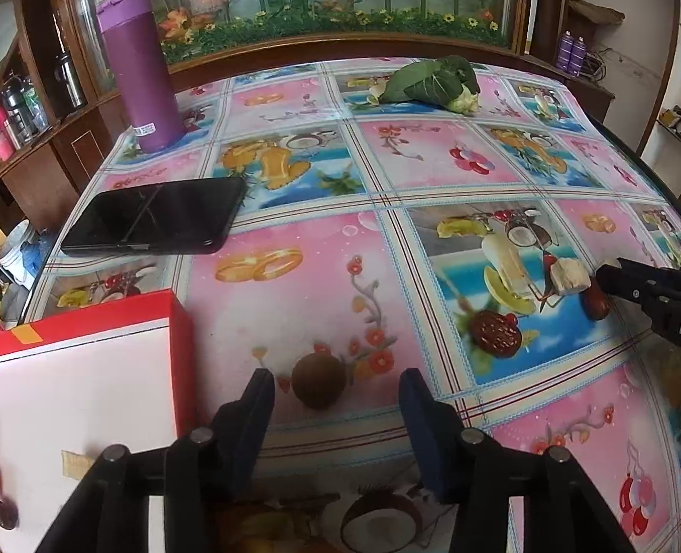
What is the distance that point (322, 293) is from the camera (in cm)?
16.5

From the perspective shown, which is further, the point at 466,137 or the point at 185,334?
the point at 466,137

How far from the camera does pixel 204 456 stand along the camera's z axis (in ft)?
0.214

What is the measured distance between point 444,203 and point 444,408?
15.8cm

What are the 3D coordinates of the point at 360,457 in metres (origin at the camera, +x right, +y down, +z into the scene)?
(0.009, 0.075, 0.113)

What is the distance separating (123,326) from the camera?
5.30 inches

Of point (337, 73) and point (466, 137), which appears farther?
point (337, 73)

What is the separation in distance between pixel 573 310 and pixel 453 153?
17.3 centimetres

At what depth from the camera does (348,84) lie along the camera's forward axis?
362 millimetres

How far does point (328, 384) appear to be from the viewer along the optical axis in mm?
134

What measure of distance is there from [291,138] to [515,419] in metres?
0.288

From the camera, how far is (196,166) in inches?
10.17

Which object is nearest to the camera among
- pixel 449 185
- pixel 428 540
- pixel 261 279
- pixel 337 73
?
pixel 428 540

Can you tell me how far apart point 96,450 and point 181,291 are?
107 mm

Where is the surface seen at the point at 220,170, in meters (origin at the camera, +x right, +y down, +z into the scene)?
(-0.106, -0.096, 0.250)

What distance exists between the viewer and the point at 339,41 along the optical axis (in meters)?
0.855

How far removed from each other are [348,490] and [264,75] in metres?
0.488

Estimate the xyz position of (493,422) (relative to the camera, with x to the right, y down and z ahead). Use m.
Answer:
(0.071, 0.066, 0.118)

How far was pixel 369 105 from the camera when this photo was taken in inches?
13.07

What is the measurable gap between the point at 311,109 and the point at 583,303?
13.25 inches

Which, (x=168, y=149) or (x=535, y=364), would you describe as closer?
(x=535, y=364)

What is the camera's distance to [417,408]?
91mm

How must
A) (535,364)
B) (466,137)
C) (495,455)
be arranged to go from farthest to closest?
(466,137), (535,364), (495,455)
